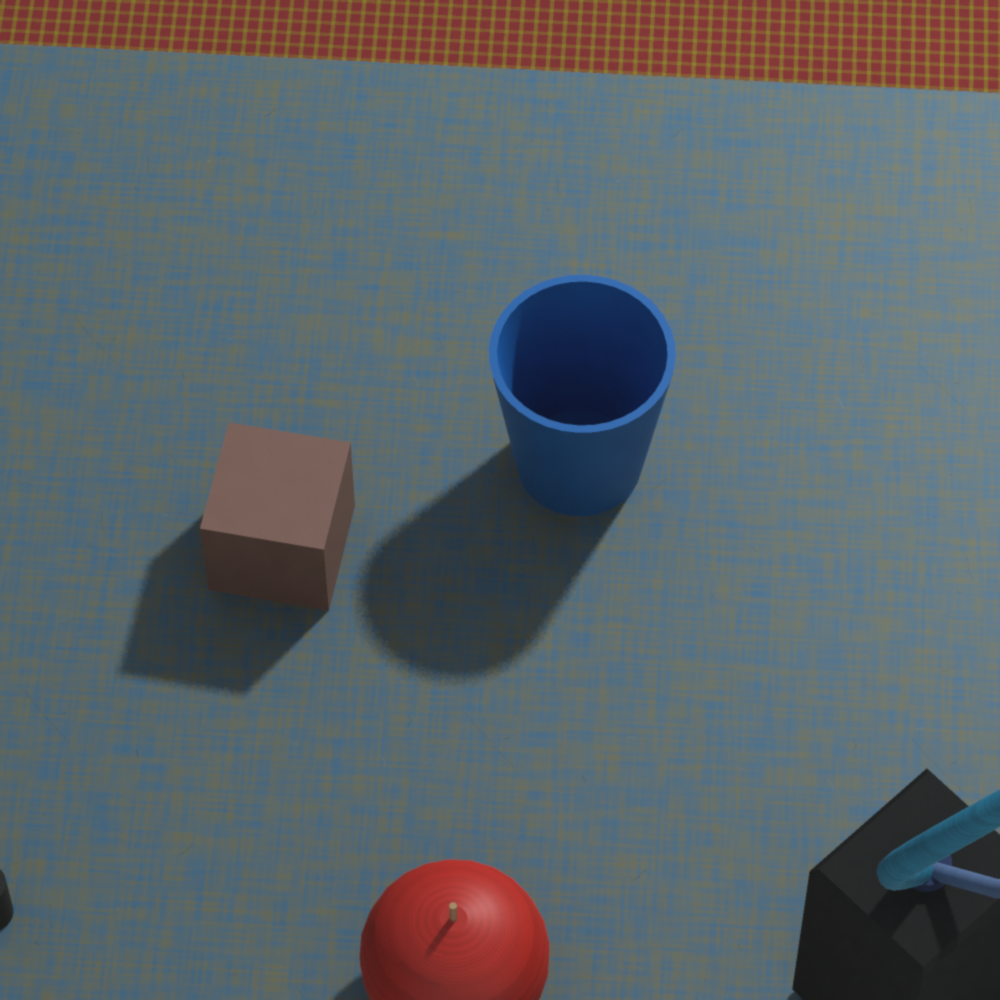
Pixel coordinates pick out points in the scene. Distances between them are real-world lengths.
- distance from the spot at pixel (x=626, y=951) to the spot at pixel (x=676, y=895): 0.03 metres.
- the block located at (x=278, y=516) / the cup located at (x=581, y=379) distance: 0.13 metres.
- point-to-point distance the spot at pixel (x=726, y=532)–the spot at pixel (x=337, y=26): 1.28 metres.
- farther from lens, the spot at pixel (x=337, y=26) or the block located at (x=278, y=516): The spot at pixel (x=337, y=26).
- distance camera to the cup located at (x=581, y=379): 1.51 metres.
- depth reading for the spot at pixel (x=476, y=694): 1.46 metres.
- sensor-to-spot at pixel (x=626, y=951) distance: 1.41 metres.
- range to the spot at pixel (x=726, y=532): 1.50 metres.
